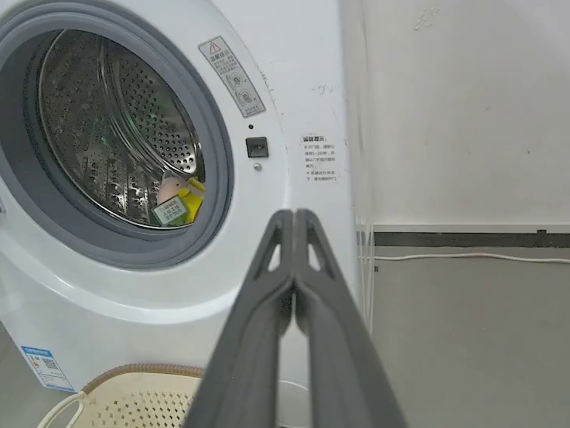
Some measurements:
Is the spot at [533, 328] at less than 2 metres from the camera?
yes
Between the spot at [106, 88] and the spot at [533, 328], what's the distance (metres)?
0.868 metres or so.
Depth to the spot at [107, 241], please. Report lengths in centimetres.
About 54.3 centimetres from the camera.
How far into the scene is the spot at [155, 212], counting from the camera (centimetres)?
That's 60.1 centimetres.
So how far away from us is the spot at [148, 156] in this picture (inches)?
Its depth is about 26.7 inches.
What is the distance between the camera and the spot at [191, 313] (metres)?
About 0.522 metres.
